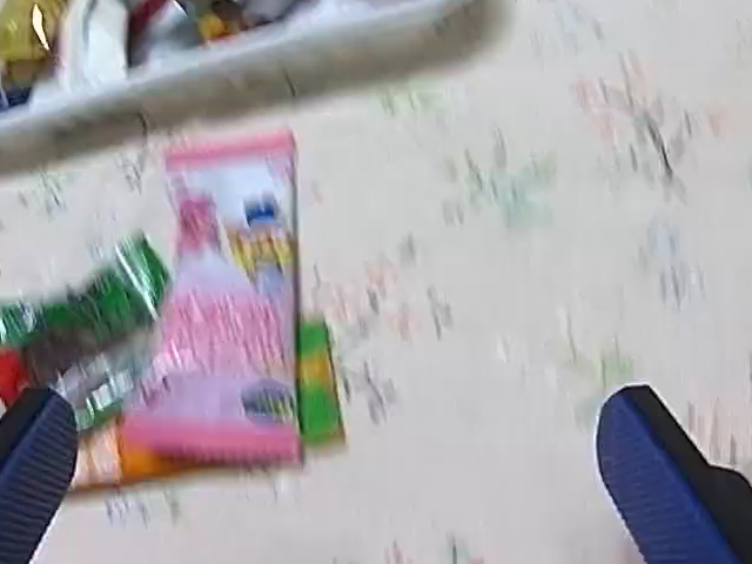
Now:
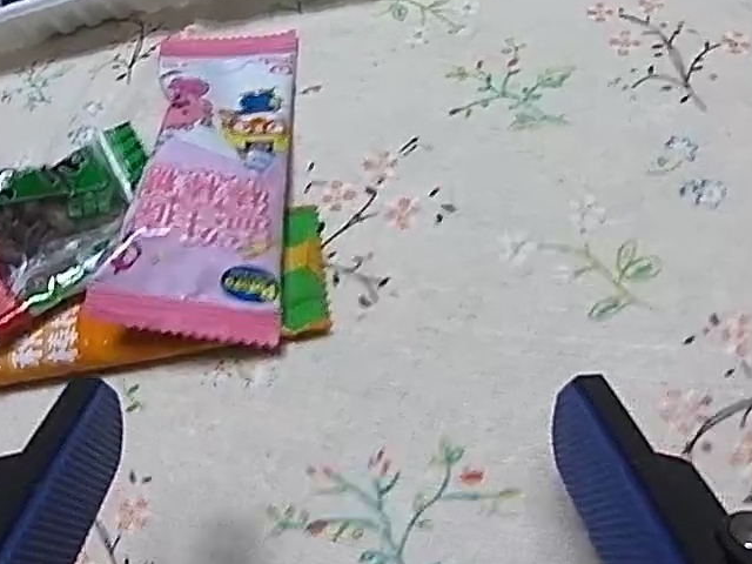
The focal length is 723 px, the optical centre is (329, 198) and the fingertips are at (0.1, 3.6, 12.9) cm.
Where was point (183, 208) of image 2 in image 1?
[202, 333]
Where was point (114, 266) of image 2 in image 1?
[146, 394]
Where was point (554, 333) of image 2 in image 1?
[544, 433]
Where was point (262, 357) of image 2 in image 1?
[286, 468]
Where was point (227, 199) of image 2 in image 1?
[241, 324]
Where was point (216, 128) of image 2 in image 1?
[226, 251]
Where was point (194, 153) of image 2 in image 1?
[208, 283]
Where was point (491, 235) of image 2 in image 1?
[485, 339]
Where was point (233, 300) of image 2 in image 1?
[255, 419]
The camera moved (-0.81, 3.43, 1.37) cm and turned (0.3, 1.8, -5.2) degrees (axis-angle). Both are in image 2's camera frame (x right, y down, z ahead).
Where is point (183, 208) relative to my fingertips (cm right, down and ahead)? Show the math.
Same point in image 1: (202, 333)
Lens distortion: small
Corrected for the turn = (202, 333) rotated by (-0.3, -1.8, 5.2) degrees = (166, 325)
Shift in y = 325 - 208 = 117 px
Pixels from centre = 325 - 198 = 127 px
Depth = (focal length * move down - pixels from centre * move ahead) / shift = (723 * 3.43 - 127 * 1.37) / 117 = (2479.89 - 173.99) / 117 = 2305.9 / 117 = 19.7 cm
Right of the camera = (x - centre x) * depth / focal length = (183 - 329) * 19.7 / 723 = -4.0 cm
Down from the camera = (y - centre y) * depth / focal length = (208 - 198) * 19.7 / 723 = 0.3 cm
From the fingertips = (right, down, depth) - fingertips = (-4.0, 0.3, 19.7) - (0.1, 3.6, 12.9) = (-4.1, -3.3, 6.8) cm
If I closed now, would that point be between the fingertips? no
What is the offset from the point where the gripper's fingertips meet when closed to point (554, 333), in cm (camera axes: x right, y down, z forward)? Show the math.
Same point in image 1: (544, 433)
Lens distortion: too large to triangulate
Depth by eye ~ 16.1 cm
Right of the camera ~ 5.2 cm
Down from the camera ~ 3.2 cm
From the fingertips = (right, down, depth) - fingertips = (5.2, 3.2, 16.1) - (0.1, 3.6, 12.9) = (5.1, -0.4, 3.2) cm
If I closed now, would that point be between the fingertips? no
